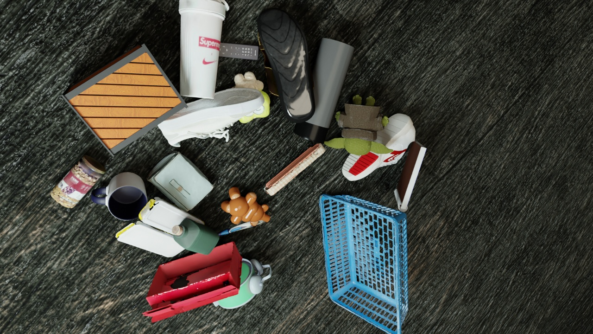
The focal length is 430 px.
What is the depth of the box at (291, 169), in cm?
108.7
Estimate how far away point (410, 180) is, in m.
1.145
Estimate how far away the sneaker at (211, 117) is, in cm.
95.7
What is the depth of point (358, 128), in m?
1.065
